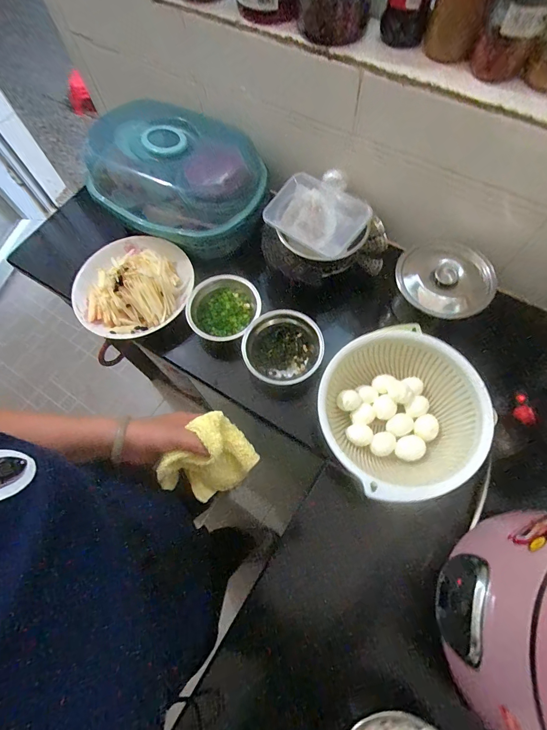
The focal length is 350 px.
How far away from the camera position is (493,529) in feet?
1.546

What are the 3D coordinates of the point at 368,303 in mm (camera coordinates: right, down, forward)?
(199, -129, 734)

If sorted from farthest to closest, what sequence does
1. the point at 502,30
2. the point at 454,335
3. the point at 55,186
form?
the point at 55,186
the point at 454,335
the point at 502,30

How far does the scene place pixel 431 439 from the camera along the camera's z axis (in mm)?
536

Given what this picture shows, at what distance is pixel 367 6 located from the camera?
1.694ft

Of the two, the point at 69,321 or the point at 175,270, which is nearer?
the point at 175,270

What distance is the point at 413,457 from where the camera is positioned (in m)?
0.535

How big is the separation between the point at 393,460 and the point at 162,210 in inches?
24.83

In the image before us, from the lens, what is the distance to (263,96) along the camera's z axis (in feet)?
2.200

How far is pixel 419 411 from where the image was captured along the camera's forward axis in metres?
0.554

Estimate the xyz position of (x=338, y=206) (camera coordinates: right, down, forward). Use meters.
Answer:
(0.114, -0.278, 0.618)

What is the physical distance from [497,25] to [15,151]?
2088mm

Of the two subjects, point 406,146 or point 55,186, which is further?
point 55,186

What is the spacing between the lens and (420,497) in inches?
17.79

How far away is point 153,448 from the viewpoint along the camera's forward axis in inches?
16.77

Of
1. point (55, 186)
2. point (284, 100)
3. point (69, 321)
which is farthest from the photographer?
point (55, 186)

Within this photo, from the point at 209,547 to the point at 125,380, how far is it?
1.156 m

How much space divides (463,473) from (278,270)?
1.464 ft

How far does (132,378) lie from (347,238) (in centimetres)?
122.1

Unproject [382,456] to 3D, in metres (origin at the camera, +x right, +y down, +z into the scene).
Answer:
(0.167, 0.140, 0.540)

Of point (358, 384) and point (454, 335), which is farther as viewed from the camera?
point (454, 335)

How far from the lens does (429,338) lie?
0.529 meters

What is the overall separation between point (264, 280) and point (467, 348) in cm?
44.9
